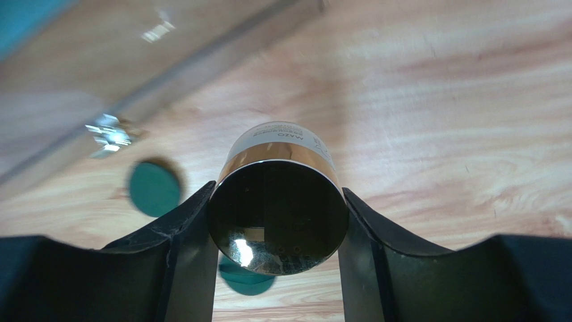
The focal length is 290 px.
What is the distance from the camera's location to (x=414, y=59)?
19.7 cm

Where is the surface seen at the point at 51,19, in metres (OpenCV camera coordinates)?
(-0.186, -0.114, 0.230)

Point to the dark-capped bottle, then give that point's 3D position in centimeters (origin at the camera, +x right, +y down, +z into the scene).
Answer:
(278,218), at (-0.1, 2.2, 10.9)

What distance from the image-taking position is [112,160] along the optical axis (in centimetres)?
25.6

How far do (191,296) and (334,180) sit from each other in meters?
0.06

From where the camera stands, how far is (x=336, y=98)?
21.2 centimetres

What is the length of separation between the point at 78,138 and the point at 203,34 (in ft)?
0.49

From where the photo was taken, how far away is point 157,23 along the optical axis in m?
0.22

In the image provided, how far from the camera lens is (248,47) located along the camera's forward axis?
21.2 centimetres

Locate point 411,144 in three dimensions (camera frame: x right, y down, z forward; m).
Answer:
(0.096, -0.011, 0.212)

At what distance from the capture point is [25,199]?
11.19 inches

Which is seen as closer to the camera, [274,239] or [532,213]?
[274,239]

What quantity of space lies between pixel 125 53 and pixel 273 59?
0.12 meters

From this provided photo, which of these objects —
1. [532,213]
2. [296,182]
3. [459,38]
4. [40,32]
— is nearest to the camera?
[296,182]

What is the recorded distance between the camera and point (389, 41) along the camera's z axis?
0.644ft

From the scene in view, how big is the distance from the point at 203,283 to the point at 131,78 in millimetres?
197

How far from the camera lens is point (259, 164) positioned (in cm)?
10.3
